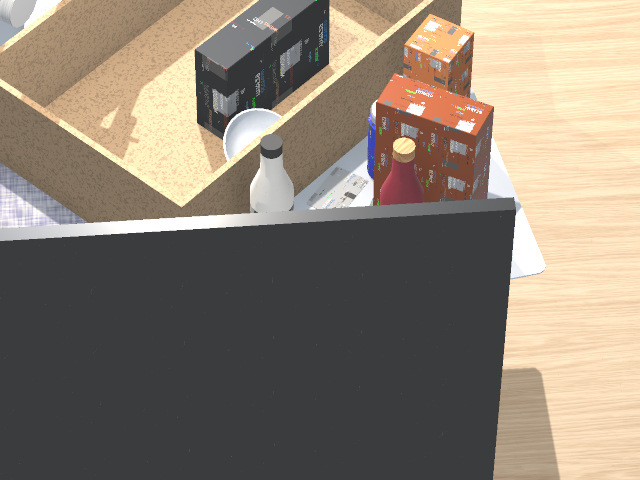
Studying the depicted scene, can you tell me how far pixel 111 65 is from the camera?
4258 mm

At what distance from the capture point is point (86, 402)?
143.19 inches

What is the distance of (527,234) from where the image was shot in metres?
4.046

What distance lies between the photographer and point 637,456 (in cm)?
477.0

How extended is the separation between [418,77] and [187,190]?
0.367 metres

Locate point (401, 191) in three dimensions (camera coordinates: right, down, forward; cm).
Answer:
(11.0, -6.6, 387.9)

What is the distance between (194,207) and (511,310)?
122.2 centimetres

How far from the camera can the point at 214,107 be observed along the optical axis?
4.121m

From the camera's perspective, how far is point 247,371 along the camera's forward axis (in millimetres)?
3618

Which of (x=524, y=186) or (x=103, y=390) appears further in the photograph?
(x=524, y=186)

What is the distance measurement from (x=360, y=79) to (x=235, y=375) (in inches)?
24.28

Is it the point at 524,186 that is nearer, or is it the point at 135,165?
the point at 135,165

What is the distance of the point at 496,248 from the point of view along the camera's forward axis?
3.481 meters

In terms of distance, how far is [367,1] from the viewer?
14.210 ft

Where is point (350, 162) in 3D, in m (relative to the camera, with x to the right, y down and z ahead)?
(0.044, -0.112, 4.135)

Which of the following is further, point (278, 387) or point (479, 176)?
point (479, 176)

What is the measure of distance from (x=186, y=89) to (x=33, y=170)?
0.940 ft
